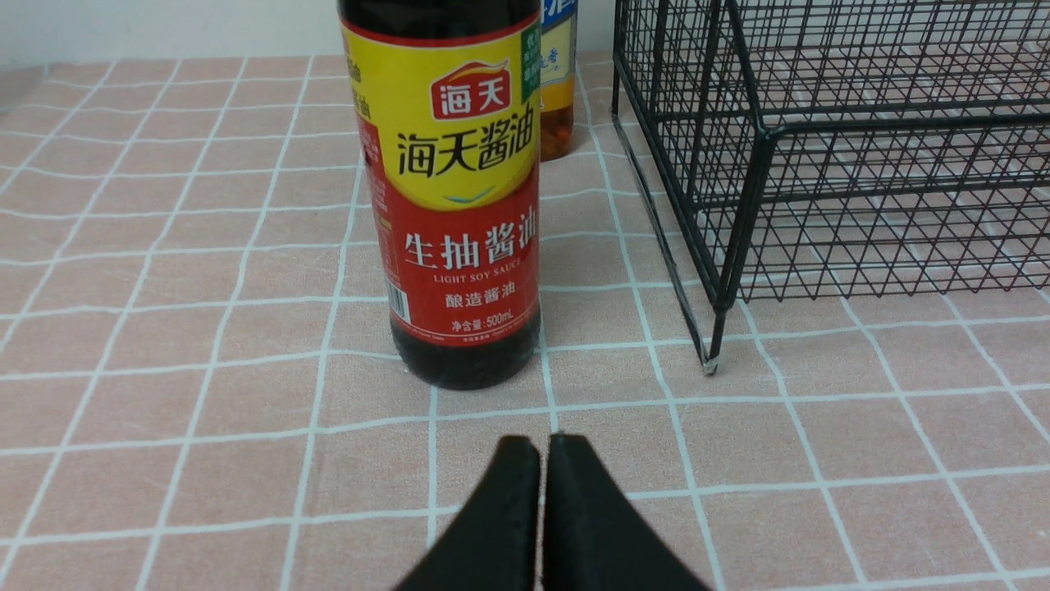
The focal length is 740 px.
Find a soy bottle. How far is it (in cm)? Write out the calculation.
Pixel: (450, 189)
Edge pixels: (371, 195), (538, 193)
Span in pixels = √((538 - 371)² + (195 - 193)²) = 167 px
Actual span ≈ 5.6 cm
Depth = focal length · actual span / span in pixels = 740 · 5.6 / 167 = 24.8 cm
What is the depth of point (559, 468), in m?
0.101
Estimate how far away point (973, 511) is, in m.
0.268
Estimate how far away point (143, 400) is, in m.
0.308
